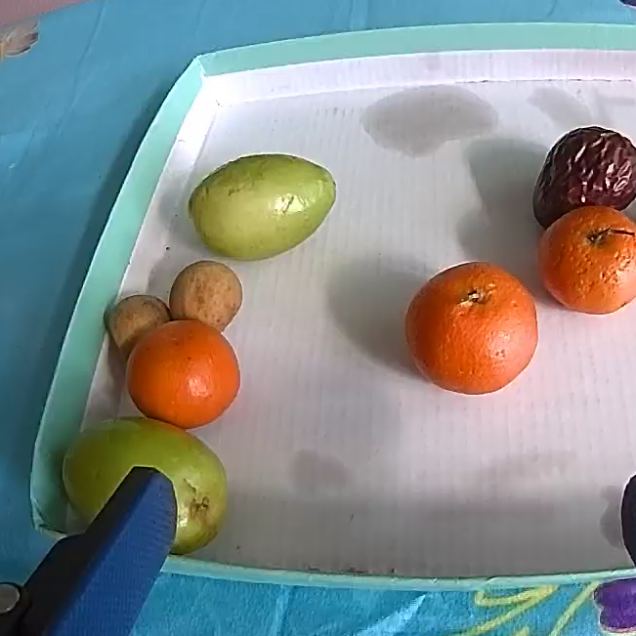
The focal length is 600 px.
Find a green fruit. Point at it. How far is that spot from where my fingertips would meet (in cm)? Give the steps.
Where the fingertips would meet: at (399, 475), depth ≈ 12.9 cm
Green fruit: at (259, 205), depth ≈ 19.7 cm
Forward = object depth - fingertip depth = 19.7 - 12.9 = 6.8 cm
Right of the fingertips ≈ -4.7 cm
Down from the fingertips ≈ -7.2 cm
Total distance = √(forward² + right² + down²) = √(6.8² + (-4.7)² + (-7.2)²) = 11.0 cm
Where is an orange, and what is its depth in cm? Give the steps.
Pixel: (471, 323)
Edges: (405, 327), (536, 327)
Size in pixels = 536 - 405 = 131 px
Actual size ≈ 3.8 cm
Distance = focal length × actual size / size in pixels = 600 × 3.8 / 131 = 17.4 cm
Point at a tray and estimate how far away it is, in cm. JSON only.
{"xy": [357, 469], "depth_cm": 17.6}
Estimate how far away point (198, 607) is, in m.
0.15
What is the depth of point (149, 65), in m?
0.32
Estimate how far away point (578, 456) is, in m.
0.17
